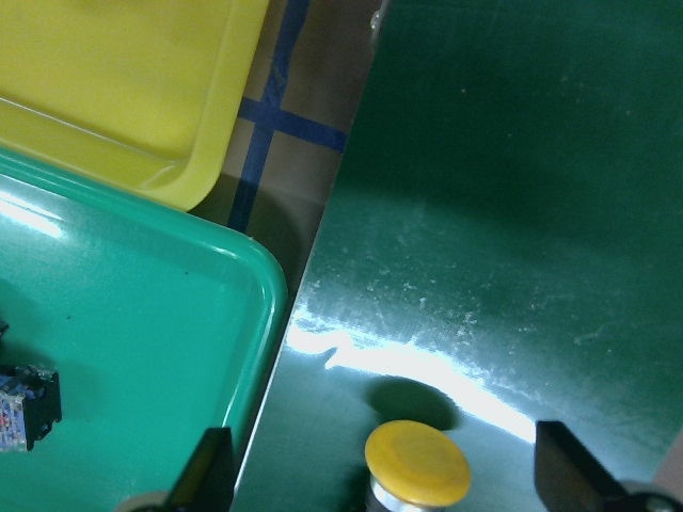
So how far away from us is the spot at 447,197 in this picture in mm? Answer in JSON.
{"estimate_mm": 169}
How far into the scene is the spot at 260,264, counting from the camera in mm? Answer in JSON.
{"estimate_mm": 219}
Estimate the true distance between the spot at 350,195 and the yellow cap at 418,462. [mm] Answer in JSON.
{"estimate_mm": 97}
